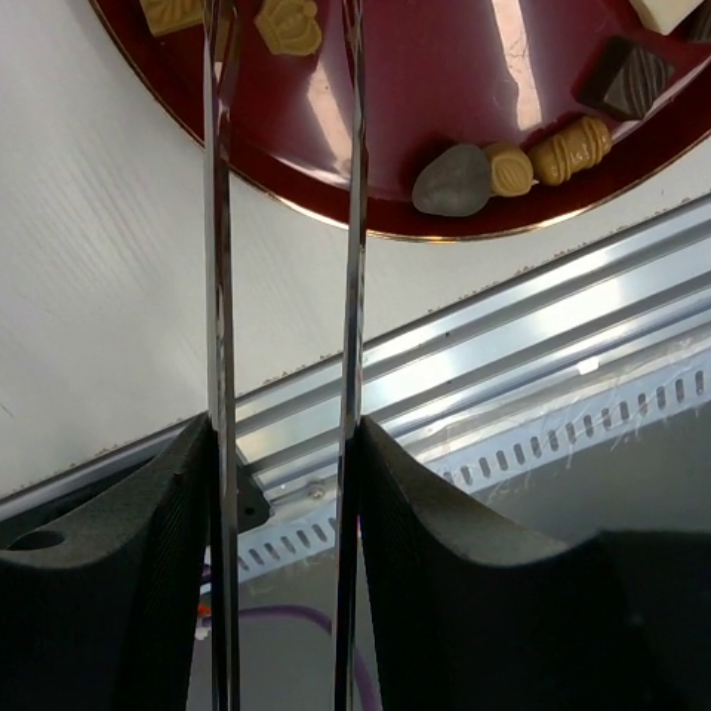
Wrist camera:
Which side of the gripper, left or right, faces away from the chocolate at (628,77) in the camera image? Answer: left
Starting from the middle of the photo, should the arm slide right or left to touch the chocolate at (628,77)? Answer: right
